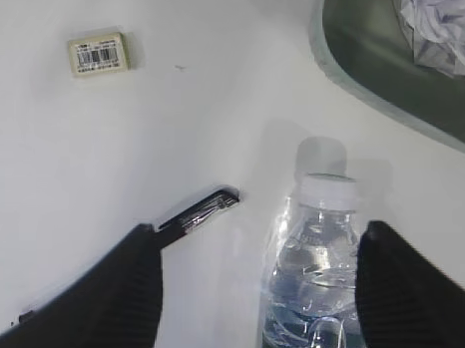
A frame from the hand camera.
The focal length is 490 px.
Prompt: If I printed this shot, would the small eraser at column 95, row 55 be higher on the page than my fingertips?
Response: Yes.

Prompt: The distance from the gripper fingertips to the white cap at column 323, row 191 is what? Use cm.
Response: Approximately 15.5 centimeters.

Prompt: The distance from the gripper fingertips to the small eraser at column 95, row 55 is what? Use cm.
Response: Approximately 20.8 centimeters.

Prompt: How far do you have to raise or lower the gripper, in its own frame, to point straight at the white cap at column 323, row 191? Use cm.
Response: 6.9 centimeters down.

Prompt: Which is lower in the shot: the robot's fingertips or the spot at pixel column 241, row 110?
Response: The robot's fingertips.

